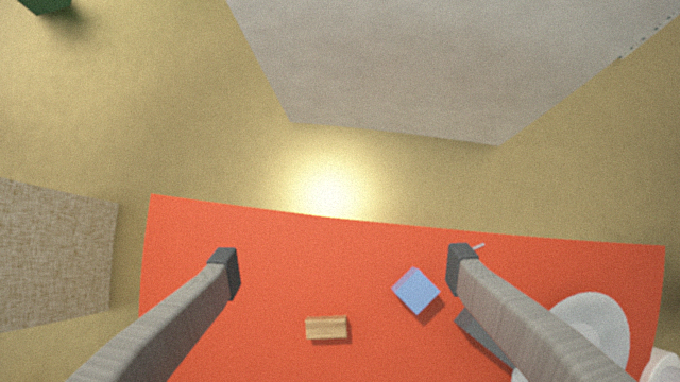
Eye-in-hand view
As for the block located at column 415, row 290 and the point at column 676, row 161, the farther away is the point at column 676, row 161.
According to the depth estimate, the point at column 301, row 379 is 34 cm from the camera.
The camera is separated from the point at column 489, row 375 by 33 cm.
